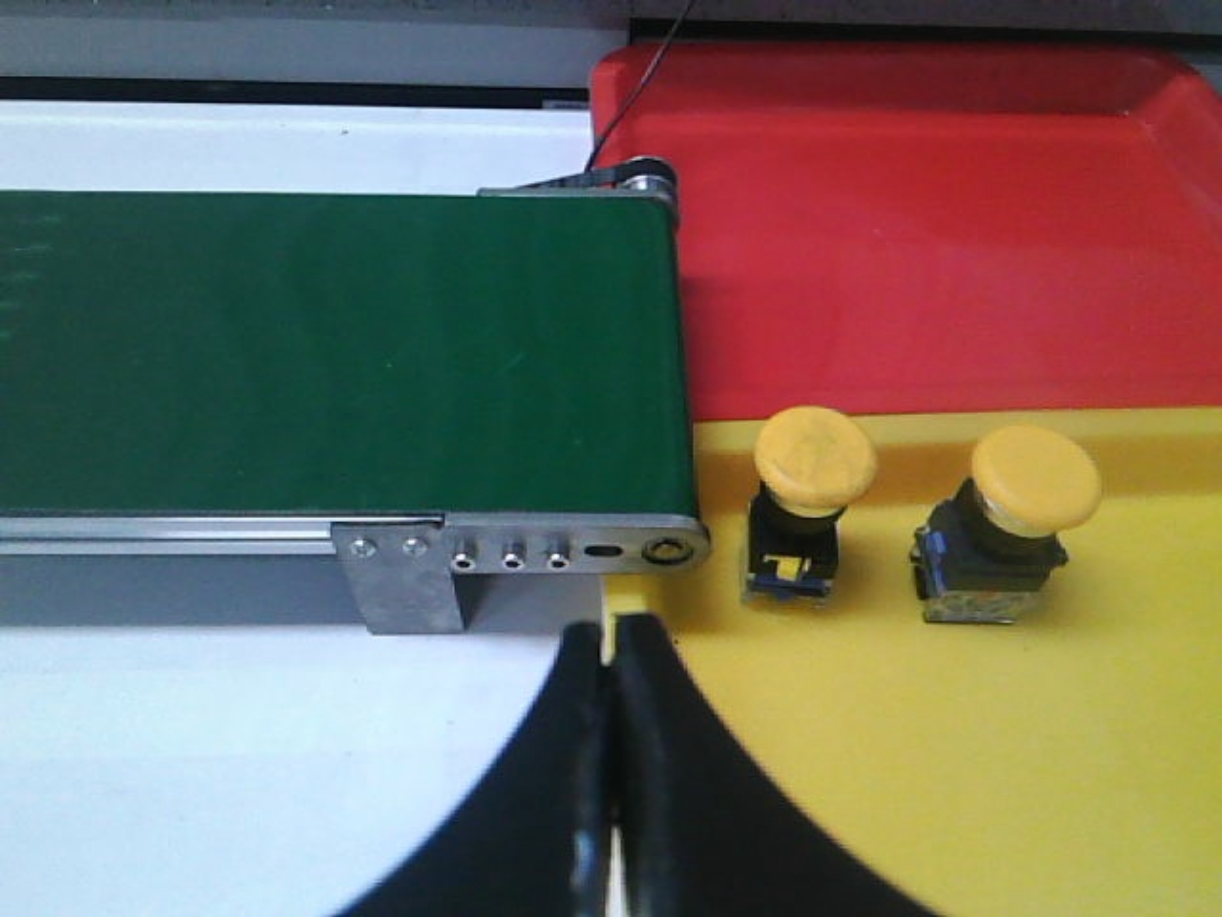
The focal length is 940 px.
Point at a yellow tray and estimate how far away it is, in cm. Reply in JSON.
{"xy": [1024, 768], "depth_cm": 30.4}
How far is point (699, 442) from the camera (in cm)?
34.9
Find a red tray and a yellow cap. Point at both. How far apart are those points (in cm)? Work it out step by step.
Red tray: pixel (930, 228), depth ~ 46.8 cm
Yellow cap: pixel (816, 463), depth ~ 28.4 cm
Gap in the image plane ~ 14.8 cm
Depth gap = 46.8 - 28.4 = 18.4 cm
Straight-line distance = sqrt(gap in the image plane**2 + depth gap**2) = sqrt(14.8**2 + 18.4**2) = 23.6 cm
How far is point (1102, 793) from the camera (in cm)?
29.9
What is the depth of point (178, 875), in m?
0.28
